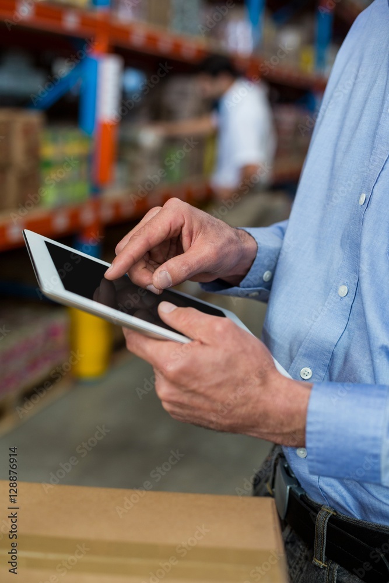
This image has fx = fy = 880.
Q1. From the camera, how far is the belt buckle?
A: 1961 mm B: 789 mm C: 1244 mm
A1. B

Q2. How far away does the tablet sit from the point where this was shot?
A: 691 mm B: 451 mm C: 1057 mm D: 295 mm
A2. A

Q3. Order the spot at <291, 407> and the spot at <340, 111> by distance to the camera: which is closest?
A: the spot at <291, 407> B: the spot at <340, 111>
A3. A

